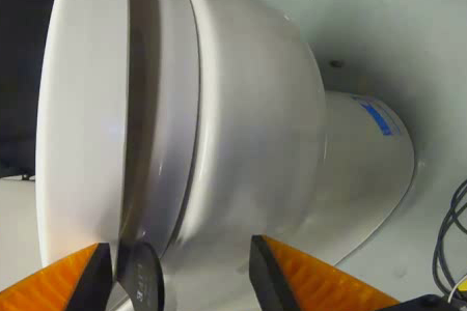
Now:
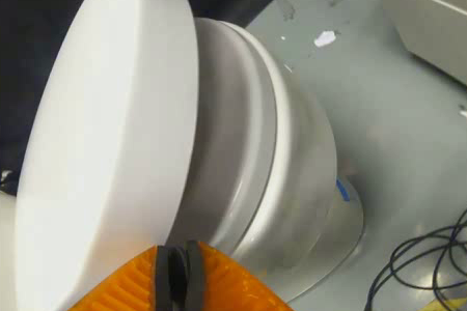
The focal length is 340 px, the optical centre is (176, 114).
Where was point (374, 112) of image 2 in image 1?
[406, 29]
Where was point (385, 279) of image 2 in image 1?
[449, 225]
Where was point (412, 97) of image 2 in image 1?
[444, 7]
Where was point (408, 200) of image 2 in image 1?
[463, 125]
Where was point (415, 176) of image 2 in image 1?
[465, 99]
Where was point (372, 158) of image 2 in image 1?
[415, 80]
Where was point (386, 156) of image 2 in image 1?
[430, 78]
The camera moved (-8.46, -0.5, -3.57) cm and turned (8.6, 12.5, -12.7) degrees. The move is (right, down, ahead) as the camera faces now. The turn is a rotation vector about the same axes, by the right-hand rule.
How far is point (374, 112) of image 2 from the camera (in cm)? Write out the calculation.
In image 1: (406, 29)
Lens distortion: too large to triangulate
Depth ≈ 54.7 cm
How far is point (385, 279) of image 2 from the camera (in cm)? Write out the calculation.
In image 1: (449, 225)
Lens distortion: too large to triangulate
Depth ≈ 39.9 cm
